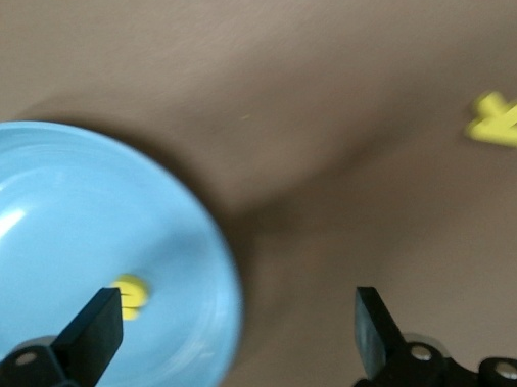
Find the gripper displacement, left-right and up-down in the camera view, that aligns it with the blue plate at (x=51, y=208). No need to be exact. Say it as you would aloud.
Four inches left and one inch up.
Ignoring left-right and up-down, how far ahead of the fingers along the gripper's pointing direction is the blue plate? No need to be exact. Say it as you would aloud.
Two inches.
